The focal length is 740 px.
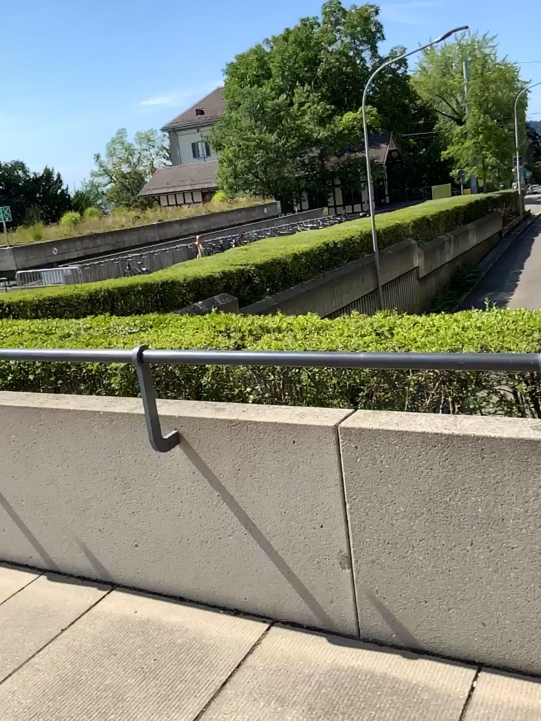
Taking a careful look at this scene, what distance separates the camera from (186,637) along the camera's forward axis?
8.83ft

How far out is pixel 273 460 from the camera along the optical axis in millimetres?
2573

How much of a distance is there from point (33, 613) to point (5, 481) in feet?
2.03

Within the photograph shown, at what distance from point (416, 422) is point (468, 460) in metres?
0.19

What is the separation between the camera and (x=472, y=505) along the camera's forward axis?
2.29m

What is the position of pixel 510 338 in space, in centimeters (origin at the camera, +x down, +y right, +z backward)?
(-9, 99, -307)

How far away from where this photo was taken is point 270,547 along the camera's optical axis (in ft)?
8.82

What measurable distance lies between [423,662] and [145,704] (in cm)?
90

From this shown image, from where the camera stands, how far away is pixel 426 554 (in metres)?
2.40

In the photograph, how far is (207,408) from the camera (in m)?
2.69

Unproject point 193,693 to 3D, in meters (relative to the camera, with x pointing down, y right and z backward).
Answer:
(1.06, -0.24, -2.39)

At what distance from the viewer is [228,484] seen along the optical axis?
8.84 feet

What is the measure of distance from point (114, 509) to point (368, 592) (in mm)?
1086

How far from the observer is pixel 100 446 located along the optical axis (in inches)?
116

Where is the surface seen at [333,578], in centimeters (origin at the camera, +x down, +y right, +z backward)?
(76, 22, -260)

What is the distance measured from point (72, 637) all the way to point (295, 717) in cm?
95

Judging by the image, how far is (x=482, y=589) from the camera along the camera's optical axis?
7.69ft
